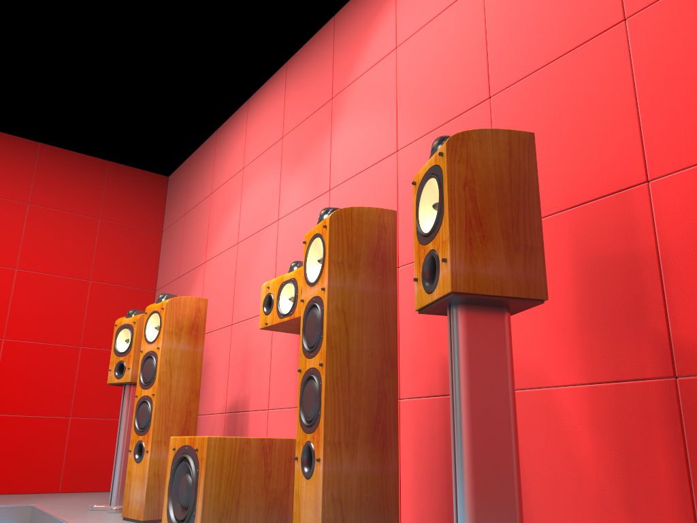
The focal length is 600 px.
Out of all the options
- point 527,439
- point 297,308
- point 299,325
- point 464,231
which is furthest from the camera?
point 299,325

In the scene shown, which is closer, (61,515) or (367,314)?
(367,314)

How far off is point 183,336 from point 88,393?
6.21 ft

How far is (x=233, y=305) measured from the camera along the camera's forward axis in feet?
11.6

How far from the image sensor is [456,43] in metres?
2.30

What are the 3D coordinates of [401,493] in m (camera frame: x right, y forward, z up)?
(0.18, 2.10, -0.81)

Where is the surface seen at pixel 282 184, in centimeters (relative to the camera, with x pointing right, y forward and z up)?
(-36, 331, 42)

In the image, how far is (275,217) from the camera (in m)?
3.31

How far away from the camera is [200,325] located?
301cm

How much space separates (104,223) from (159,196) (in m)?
0.52

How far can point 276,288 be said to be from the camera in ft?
8.68

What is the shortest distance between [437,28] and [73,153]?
11.1ft

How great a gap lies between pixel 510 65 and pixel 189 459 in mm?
1745

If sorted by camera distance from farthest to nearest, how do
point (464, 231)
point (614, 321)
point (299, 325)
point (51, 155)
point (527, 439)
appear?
point (51, 155), point (299, 325), point (527, 439), point (614, 321), point (464, 231)

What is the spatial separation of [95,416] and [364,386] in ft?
11.0

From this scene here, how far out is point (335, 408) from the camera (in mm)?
1627

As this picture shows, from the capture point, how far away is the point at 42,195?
4494mm

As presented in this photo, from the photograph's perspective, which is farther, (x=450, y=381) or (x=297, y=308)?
(x=297, y=308)

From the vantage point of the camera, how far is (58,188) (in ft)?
15.0

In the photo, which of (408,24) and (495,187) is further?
(408,24)

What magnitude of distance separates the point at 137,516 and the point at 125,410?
2.37 feet

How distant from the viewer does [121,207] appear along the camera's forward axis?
4.82 m

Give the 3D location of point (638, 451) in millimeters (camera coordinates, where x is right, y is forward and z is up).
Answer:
(699, 1453, -458)
